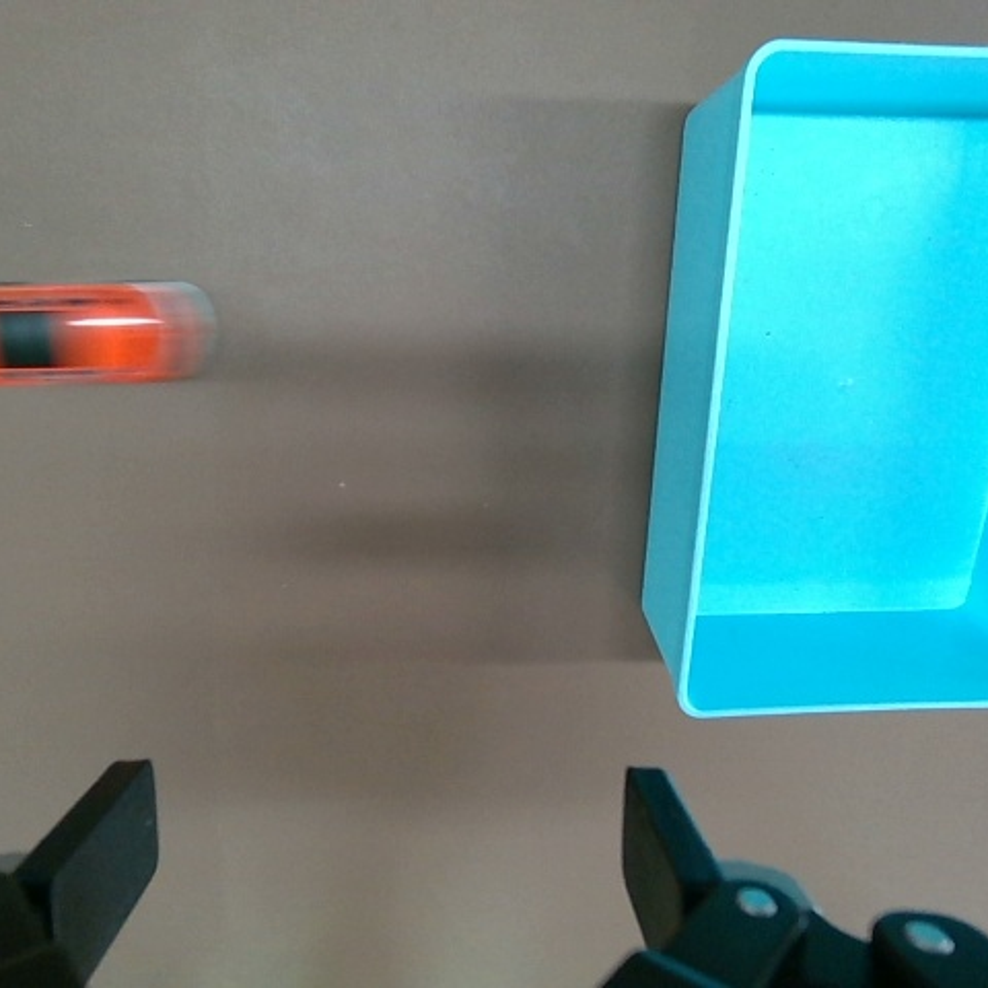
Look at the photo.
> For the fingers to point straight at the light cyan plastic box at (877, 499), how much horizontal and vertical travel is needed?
Right 28.2 cm and up 2.0 cm
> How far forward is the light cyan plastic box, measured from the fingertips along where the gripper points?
33.4 cm
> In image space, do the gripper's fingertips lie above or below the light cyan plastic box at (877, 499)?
Below
